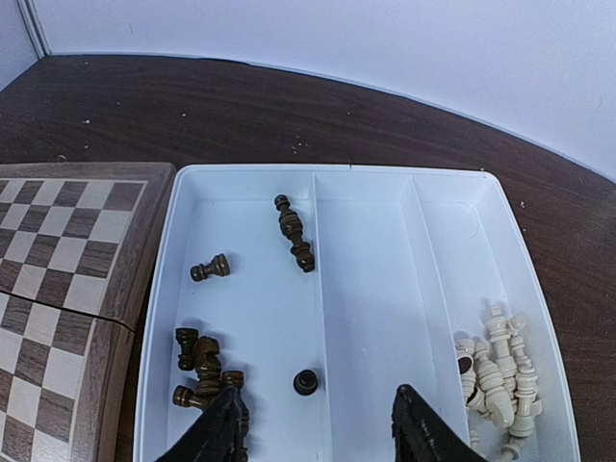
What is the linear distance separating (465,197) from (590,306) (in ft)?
0.577

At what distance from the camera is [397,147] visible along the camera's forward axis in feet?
1.084

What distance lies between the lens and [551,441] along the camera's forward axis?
0.491 ft

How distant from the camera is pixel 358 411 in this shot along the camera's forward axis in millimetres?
184

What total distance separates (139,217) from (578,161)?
1.935ft

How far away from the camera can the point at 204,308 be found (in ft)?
0.709

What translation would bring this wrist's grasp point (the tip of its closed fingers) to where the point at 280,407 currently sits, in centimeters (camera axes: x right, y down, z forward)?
(-2.2, 5.8, 9.0)

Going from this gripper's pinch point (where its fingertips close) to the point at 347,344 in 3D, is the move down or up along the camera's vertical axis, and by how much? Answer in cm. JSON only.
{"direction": "down", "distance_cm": 2.3}

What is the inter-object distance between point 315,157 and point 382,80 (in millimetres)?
195

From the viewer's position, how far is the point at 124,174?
253 mm

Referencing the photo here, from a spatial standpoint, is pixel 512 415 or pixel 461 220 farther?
pixel 461 220

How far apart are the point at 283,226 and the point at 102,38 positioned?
0.560 metres

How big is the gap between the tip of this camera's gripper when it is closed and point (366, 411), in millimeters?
115

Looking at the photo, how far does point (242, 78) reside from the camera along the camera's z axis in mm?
390

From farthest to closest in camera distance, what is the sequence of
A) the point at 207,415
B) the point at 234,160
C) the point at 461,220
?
the point at 234,160 > the point at 461,220 > the point at 207,415

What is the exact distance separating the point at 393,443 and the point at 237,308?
0.456ft

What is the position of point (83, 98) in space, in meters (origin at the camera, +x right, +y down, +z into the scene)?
(-0.331, -0.187, 0.365)

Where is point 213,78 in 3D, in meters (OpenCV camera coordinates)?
(-0.132, -0.198, 0.388)

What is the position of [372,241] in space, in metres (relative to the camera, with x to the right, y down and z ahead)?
(0.047, 0.010, 0.257)

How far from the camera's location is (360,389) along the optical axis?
0.192 m

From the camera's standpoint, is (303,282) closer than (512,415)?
No

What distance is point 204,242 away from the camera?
24.6cm

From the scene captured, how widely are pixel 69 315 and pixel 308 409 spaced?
17.5 cm

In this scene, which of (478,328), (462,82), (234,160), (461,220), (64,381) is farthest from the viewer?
(462,82)

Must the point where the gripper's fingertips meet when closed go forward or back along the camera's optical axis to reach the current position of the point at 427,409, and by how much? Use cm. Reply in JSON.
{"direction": "back", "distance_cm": 1.9}

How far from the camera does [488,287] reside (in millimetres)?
241

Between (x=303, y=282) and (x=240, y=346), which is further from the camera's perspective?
(x=303, y=282)
